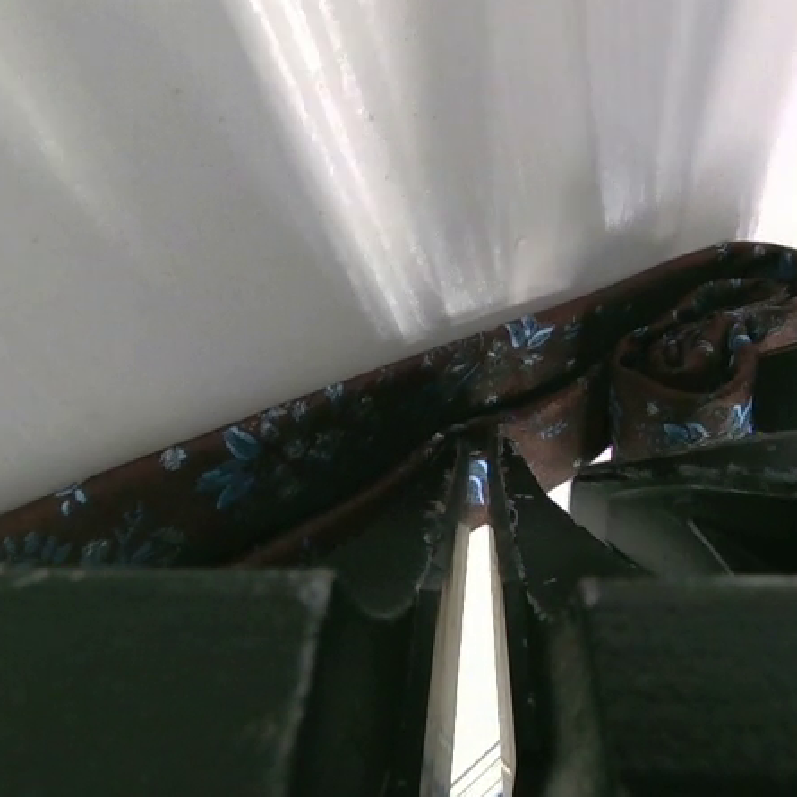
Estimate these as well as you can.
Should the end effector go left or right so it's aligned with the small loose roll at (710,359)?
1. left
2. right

2

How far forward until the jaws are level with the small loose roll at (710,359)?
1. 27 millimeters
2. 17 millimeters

1

